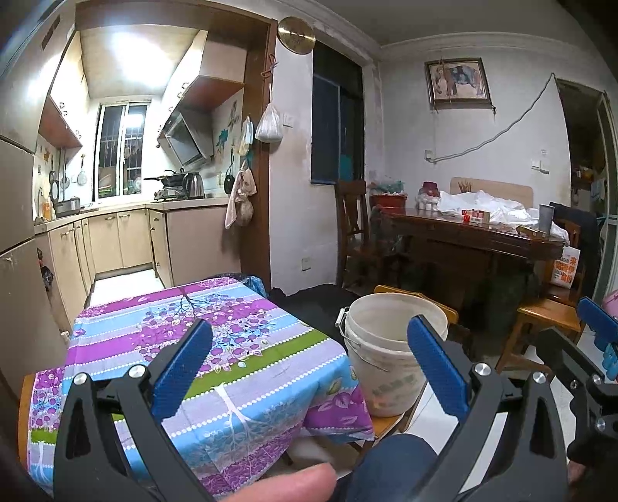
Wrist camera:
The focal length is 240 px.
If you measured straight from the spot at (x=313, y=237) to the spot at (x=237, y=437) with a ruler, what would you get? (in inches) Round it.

59 inches.

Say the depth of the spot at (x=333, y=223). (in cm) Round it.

181 centimeters.

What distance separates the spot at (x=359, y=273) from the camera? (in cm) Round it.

204 centimeters.

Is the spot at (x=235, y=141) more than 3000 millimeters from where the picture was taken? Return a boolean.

False

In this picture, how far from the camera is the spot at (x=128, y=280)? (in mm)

2005 millimeters.

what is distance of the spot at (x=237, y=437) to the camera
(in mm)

244 millimeters.

